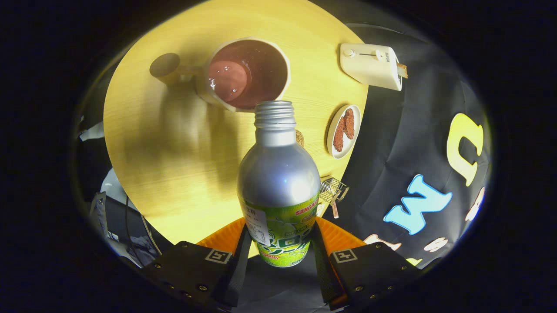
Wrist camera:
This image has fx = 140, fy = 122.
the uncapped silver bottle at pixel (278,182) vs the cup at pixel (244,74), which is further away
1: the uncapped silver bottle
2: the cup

2

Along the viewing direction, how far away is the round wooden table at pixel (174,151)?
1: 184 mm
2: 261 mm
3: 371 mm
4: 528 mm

1

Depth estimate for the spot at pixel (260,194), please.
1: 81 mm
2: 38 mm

1

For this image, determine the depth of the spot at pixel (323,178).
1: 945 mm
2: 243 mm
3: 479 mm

3

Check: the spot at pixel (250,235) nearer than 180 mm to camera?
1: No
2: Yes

2

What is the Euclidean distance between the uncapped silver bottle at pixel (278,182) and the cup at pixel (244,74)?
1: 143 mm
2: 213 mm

2

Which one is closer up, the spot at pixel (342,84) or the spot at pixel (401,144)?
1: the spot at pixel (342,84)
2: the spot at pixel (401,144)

1

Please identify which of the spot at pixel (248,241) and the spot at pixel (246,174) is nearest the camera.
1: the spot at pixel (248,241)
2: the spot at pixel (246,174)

2

